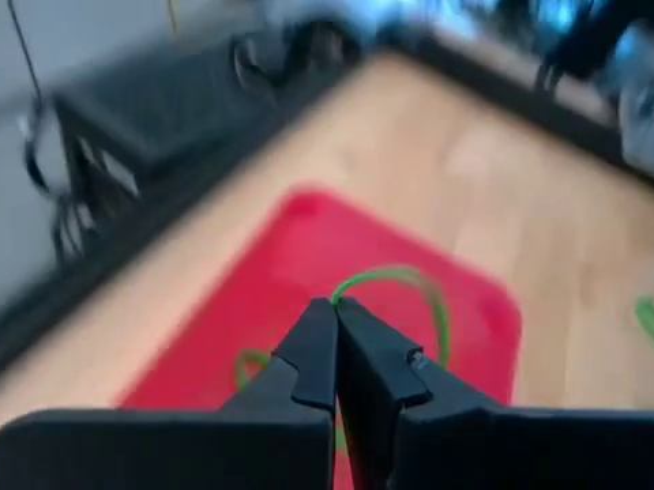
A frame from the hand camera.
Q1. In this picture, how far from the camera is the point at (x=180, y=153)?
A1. About 27.8 inches.

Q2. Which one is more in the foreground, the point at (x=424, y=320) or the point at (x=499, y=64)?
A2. The point at (x=424, y=320).

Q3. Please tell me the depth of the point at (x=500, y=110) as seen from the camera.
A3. About 20.3 inches.

